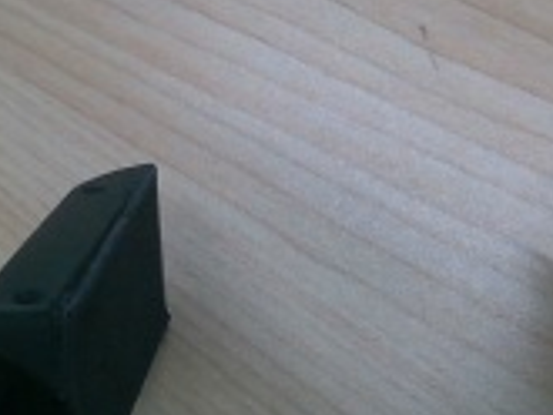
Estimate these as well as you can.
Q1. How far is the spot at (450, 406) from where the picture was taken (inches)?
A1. 3.9 inches

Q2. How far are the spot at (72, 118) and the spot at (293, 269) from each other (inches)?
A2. 1.8 inches

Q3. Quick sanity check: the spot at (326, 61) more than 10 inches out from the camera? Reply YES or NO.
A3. NO

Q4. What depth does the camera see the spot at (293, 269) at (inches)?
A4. 4.3 inches

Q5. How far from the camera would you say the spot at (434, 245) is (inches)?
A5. 4.4 inches

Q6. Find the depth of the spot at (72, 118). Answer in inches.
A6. 4.9 inches

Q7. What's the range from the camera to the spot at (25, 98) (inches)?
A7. 5.0 inches

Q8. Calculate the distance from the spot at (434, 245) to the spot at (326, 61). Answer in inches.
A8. 1.5 inches

